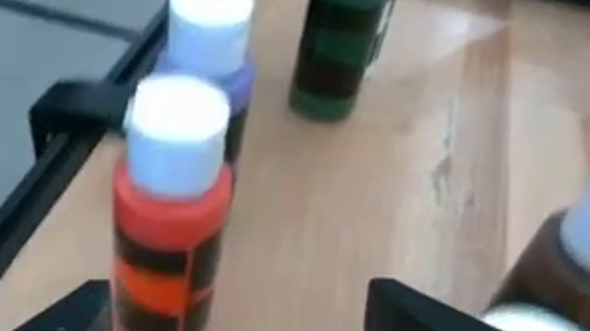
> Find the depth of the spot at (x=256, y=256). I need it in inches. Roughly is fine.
10 inches.
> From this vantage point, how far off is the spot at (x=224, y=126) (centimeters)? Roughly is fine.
16 centimeters.
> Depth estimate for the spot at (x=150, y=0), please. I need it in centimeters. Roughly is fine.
201 centimeters.
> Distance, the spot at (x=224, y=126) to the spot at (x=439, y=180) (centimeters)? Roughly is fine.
17 centimeters.
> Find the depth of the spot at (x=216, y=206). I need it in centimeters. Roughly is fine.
17 centimeters.
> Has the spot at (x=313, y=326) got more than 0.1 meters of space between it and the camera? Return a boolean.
True
